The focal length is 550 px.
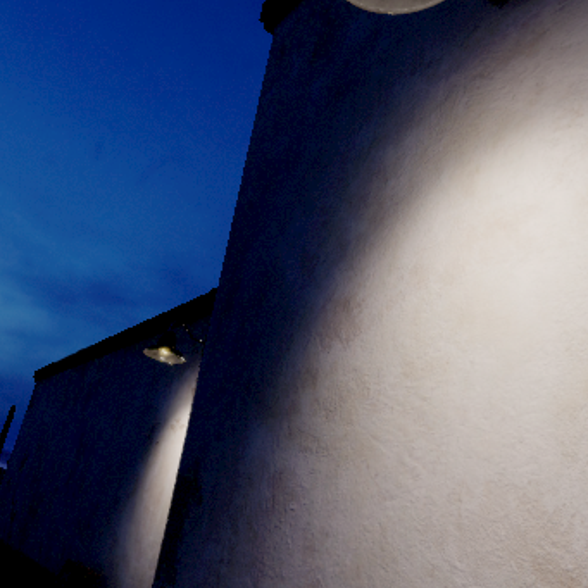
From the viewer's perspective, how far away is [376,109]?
228 centimetres

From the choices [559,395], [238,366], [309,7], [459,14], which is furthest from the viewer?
[309,7]

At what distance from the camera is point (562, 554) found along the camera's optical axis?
1196mm

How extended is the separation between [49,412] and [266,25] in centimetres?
922

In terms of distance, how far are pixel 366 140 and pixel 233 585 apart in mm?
1711

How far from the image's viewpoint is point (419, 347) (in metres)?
1.66

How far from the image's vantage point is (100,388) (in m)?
8.53

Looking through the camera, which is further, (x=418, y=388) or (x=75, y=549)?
(x=75, y=549)

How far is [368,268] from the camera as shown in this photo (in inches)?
77.3

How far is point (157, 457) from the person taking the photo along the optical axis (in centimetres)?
616

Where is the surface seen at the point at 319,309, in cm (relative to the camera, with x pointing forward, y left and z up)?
(209, -8, -5)

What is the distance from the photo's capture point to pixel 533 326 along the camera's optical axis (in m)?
1.42

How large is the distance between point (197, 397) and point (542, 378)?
1.61 metres

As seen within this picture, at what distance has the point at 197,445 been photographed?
7.93 feet

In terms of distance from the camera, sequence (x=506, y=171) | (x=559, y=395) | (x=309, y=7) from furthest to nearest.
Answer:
(x=309, y=7)
(x=506, y=171)
(x=559, y=395)

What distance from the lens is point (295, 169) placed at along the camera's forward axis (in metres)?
2.64

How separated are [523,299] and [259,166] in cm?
184

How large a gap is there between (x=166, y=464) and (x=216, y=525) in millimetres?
4124

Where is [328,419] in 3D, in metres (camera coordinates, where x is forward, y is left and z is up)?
(1.84, -0.10, -0.40)

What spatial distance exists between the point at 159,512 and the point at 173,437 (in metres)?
0.77

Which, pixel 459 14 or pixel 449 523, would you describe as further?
pixel 459 14

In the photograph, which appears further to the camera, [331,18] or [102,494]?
[102,494]

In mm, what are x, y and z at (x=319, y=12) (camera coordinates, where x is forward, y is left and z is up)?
(3106, -136, 1606)
